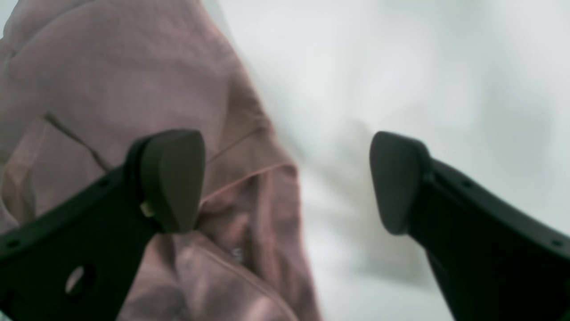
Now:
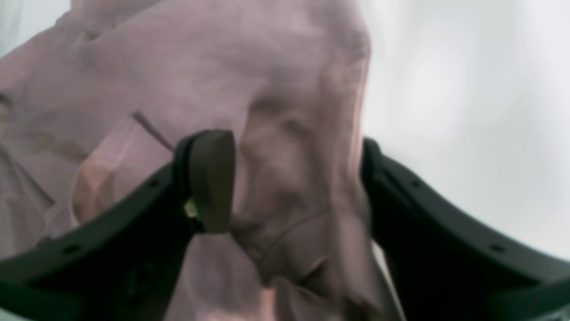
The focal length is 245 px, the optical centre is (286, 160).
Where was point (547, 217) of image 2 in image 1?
[345, 150]
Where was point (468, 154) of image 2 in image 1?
[296, 114]
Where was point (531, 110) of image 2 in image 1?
[330, 79]
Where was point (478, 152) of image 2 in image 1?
[302, 112]
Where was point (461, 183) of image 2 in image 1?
[294, 135]
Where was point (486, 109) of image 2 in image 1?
[304, 82]
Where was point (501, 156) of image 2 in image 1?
[315, 113]
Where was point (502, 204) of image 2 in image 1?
[318, 146]
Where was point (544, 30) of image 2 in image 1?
[333, 24]
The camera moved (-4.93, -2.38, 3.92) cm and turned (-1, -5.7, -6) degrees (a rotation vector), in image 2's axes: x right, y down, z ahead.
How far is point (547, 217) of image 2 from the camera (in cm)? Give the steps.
Same point in image 1: (345, 150)
Lens distortion: small
Without the rotation = (345, 150) rotated by (1, 5.7, 6) degrees = (372, 153)
Parallax in x = 372 - 547 = -175 px
Pixels from centre = 372 - 286 = 86 px
Depth = (focal length · move right - pixels from centre · move ahead) / parallax = (245 · (-4.93) - 86 · 3.92) / (-175) = (-1207.85 - 337.12) / (-175) = -1544.97 / (-175) = 8.8 cm
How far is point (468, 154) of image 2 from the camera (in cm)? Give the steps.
Same point in image 1: (296, 114)
Lens distortion: small
Without the rotation = (296, 114) rotated by (1, 5.7, 6) degrees = (326, 112)
Parallax in x = 326 - 468 = -142 px
Pixels from centre = 326 - 286 = 40 px
Depth = (focal length · move right - pixels from centre · move ahead) / parallax = (245 · (-4.93) - 40 · 3.92) / (-142) = (-1207.85 - 156.8) / (-142) = -1364.65 / (-142) = 9.6 cm
